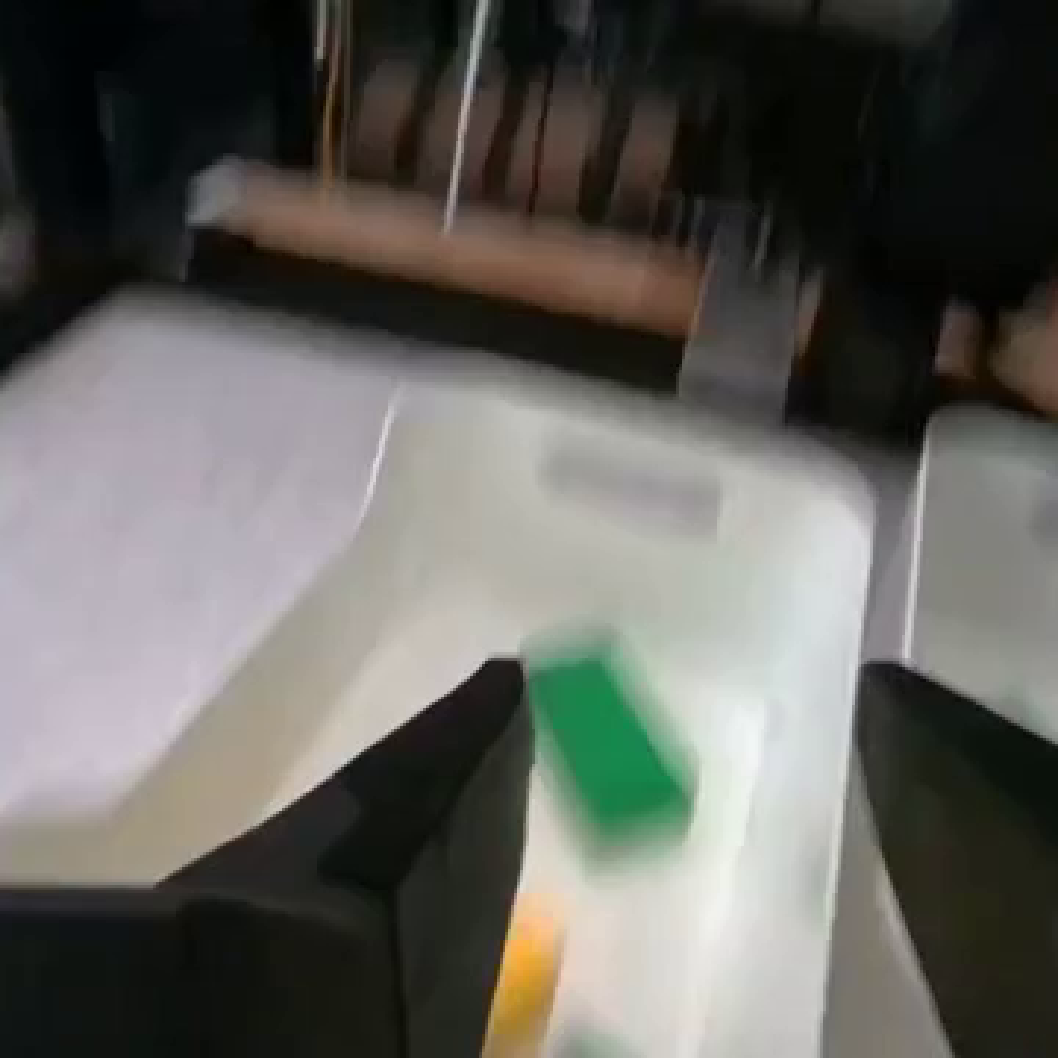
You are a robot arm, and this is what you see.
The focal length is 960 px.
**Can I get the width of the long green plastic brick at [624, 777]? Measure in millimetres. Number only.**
30

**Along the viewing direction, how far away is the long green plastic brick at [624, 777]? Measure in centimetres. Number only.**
26.2

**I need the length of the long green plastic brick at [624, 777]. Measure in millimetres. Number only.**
58

